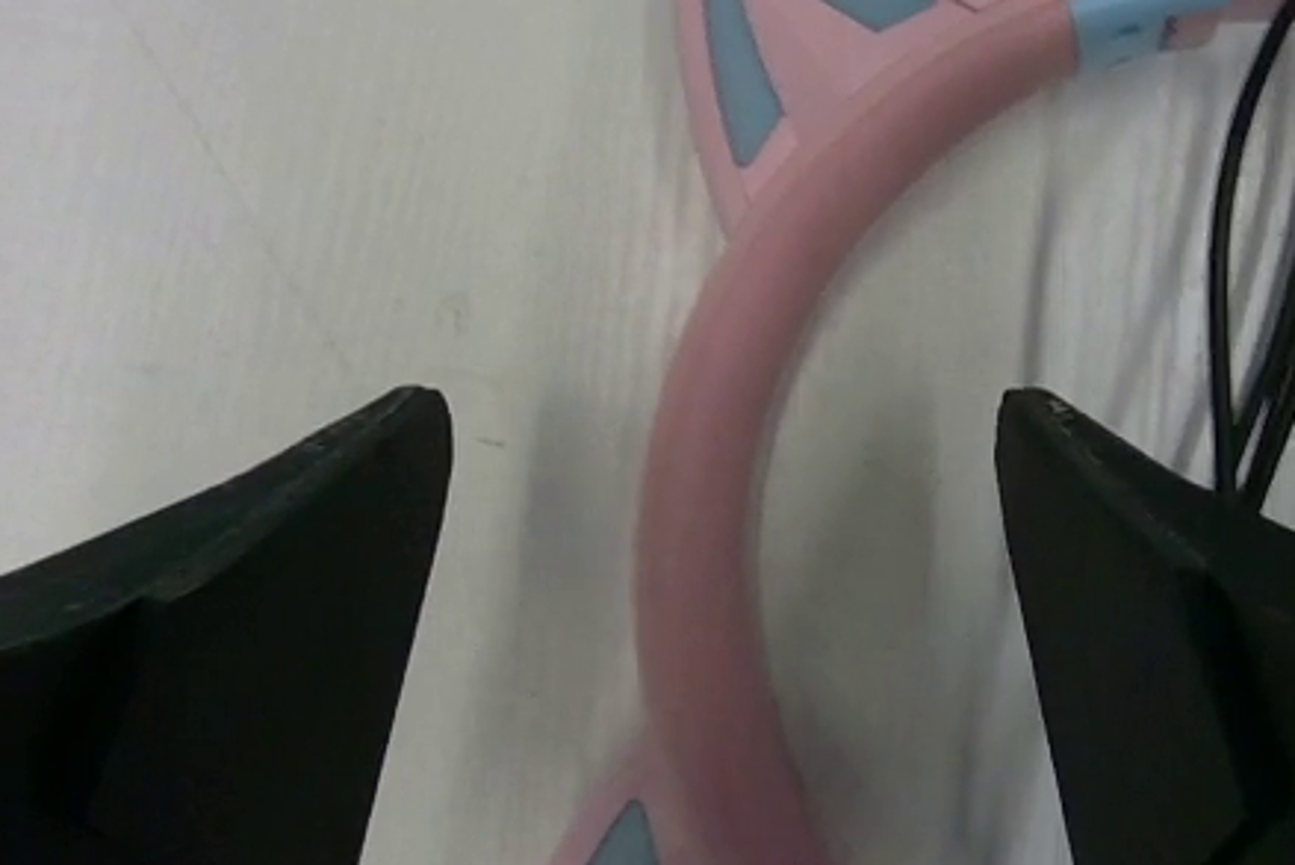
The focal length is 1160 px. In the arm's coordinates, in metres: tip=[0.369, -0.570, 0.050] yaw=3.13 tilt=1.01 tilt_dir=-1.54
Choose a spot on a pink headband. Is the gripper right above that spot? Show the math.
Pink headband: at (851, 51)
Spot straight below the gripper: (727, 415)
Offset right in the image: about 0.017 m
Offset up in the image: about 0.053 m
Image right, in the arm's axes = (cos(yaw), sin(yaw)) = (cos(3.13), sin(3.13)) = (-1.000, 0.012)
Image up, in the arm's axes = (-sin(yaw), cos(yaw)) = (-0.012, -1.000)
Move = offset right * image right + offset up * image up = 0.017 * (-1.000, 0.012) + 0.053 * (-0.012, -1.000) = (-0.018, -0.053) m
Goal = tip + move = (0.369, -0.570) + (-0.018, -0.053) = (0.351, -0.623) m
Distance to move = sqrt((-0.018)^2 + (-0.053)^2) = 0.056 m
Lined up (within 0.02 m)? 0.056 >= 0.02, so no
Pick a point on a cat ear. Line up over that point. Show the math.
Cat ear: at (797, 4)
Spot straight below the gripper: (727, 415)
Offset right in the image: about 0.010 m
Offset up in the image: about 0.061 m
Image right, in the arm's axes = (cos(yaw), sin(yaw)) = (cos(3.13), sin(3.13)) = (-1.000, 0.012)
Image up, in the arm's axes = (-sin(yaw), cos(yaw)) = (-0.012, -1.000)
Move = offset right * image right + offset up * image up = 0.010 * (-1.000, 0.012) + 0.061 * (-0.012, -1.000) = (-0.011, -0.061) m
Goal = tip + move = (0.369, -0.570) + (-0.011, -0.061) = (0.358, -0.631) m
Distance to move = sqrt((-0.011)^2 + (-0.061)^2) = 0.062 m
Lined up already (within 0.02 m)? 0.062 >= 0.02, so no
